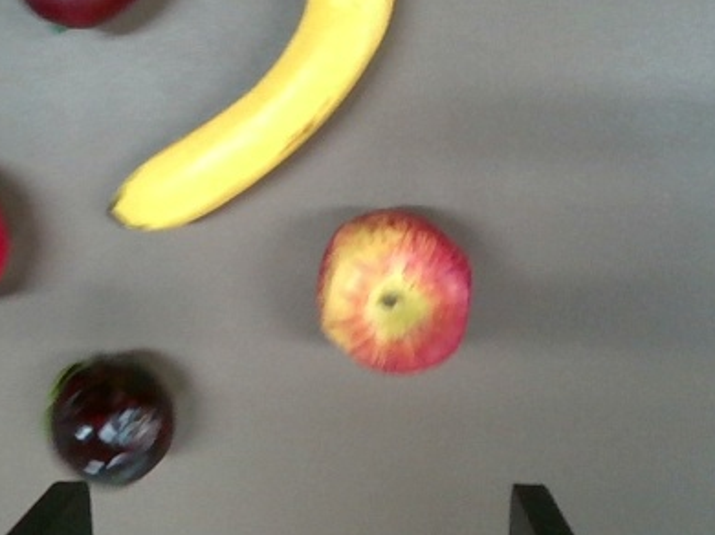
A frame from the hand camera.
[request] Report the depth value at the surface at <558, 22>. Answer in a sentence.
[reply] The z-distance from the camera to the surface at <558, 22> is 32.9 cm.
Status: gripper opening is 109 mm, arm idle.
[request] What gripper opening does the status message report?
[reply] 109 mm
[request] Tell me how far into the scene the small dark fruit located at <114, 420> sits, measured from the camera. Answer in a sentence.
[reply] The photo places the small dark fruit located at <114, 420> at a depth of 32.6 cm.
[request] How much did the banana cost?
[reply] Can't tell from the photo.
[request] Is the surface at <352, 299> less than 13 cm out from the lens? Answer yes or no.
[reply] No.
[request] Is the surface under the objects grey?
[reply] Yes, it's grey.
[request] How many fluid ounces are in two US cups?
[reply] 16 fluid ounces
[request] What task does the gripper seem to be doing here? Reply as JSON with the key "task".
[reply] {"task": "picking up fruit from a grey surface"}
